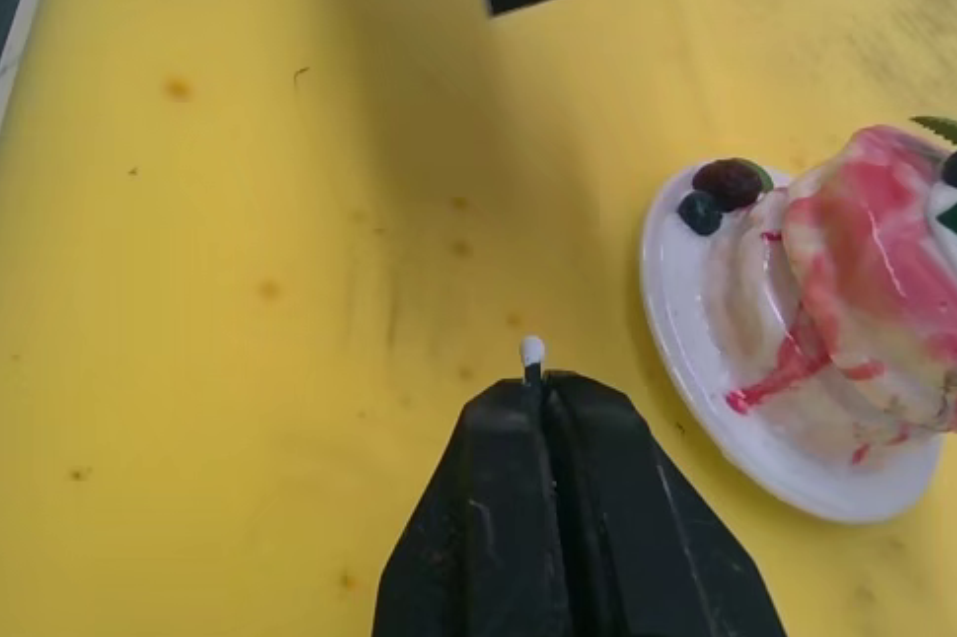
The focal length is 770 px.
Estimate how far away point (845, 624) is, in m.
0.212
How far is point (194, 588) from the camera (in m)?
0.144
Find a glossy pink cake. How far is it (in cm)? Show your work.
Position in the image: (839, 304)
Edges: (778, 190), (938, 432)
Span in the image = √((938 − 778)² + (432 − 190)²) = 290 px
Physical span ≈ 7.6 cm
Distance from the camera = focal length × physical span ÷ span in the image = 770 × 7.6 ÷ 290 = 20.2 cm
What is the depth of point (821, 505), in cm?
21.1
